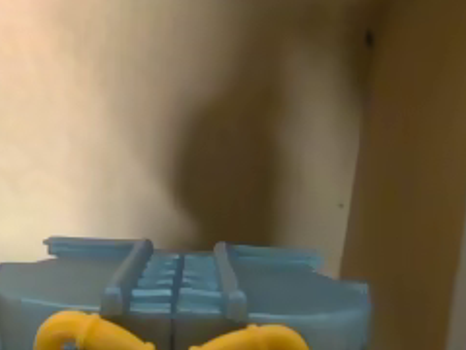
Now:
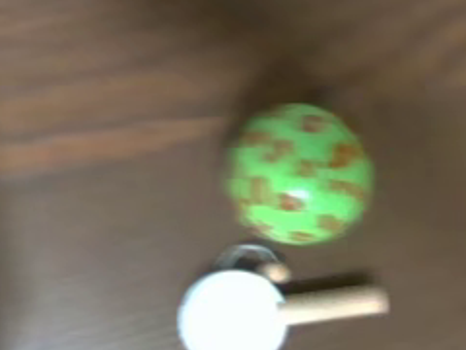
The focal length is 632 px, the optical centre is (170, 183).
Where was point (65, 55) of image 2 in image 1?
out of view
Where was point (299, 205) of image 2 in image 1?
out of view
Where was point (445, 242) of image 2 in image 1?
out of view
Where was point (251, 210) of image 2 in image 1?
out of view
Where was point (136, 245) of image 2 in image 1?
out of view
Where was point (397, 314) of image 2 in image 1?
out of view
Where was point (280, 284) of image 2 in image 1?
out of view
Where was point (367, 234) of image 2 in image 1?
out of view
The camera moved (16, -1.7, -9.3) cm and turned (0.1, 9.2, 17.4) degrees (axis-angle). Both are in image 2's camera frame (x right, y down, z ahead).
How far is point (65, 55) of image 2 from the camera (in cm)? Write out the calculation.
In image 1: out of view, so can't triangulate
Depth ≈ 32.8 cm
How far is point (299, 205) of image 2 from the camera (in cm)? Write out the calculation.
In image 1: out of view, so can't triangulate
Depth ≈ 27.5 cm
